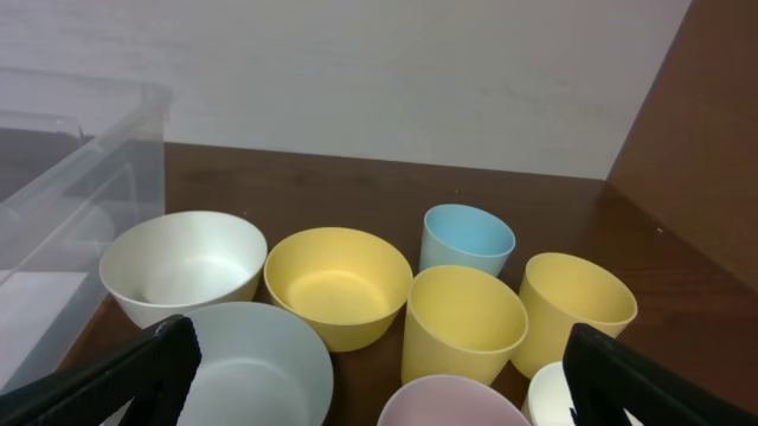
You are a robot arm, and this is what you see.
**If this image loads line by line from the top down, which of the yellow cup seen at (467, 324) or the blue cup seen at (469, 238) appears on screen first?**
the blue cup

**Would pulling the container seen at (79, 123) to the left bring it closer to the centre of the photo?**
no

**Gripper's trailing side when heading for the yellow cup seen at (467, 324), camera view: left or right?**
left

